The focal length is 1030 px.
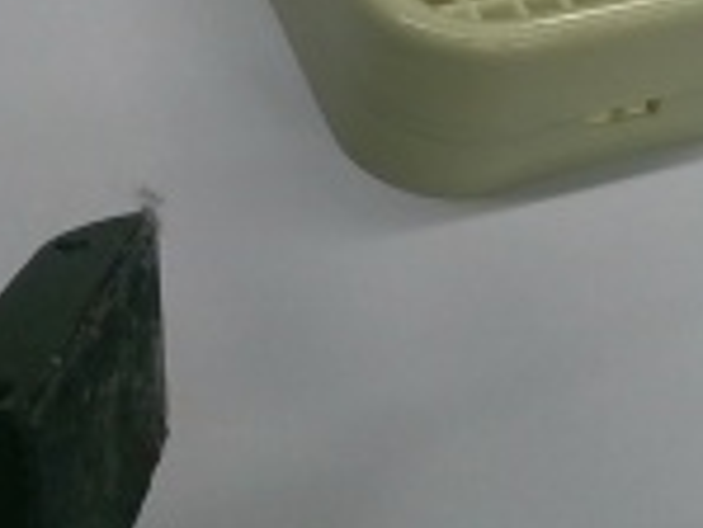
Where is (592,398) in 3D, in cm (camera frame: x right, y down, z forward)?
(3.5, 2.0, 15.2)

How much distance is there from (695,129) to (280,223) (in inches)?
2.99

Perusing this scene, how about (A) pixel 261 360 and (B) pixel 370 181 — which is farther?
(B) pixel 370 181

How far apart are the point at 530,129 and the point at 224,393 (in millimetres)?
64

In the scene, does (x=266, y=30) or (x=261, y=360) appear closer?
(x=261, y=360)

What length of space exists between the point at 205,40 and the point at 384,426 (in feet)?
0.271

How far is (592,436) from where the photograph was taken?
0.486ft

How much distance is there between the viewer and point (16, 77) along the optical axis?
178 millimetres

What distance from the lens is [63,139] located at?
0.172m

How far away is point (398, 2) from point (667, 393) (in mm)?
71

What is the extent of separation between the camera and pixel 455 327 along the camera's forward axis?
0.515ft

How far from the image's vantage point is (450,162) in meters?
0.165

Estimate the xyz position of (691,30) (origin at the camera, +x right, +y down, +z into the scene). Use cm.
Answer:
(5.4, -3.7, 16.1)

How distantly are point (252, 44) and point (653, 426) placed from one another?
97 mm

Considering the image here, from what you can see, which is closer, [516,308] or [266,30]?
[516,308]

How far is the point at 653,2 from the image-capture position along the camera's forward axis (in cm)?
15.6

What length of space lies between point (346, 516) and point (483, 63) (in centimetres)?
6.8

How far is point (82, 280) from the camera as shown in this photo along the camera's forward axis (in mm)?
86

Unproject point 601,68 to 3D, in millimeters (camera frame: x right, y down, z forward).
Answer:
(39, -31, 159)

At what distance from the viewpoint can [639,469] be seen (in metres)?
0.146

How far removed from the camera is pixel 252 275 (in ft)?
0.523
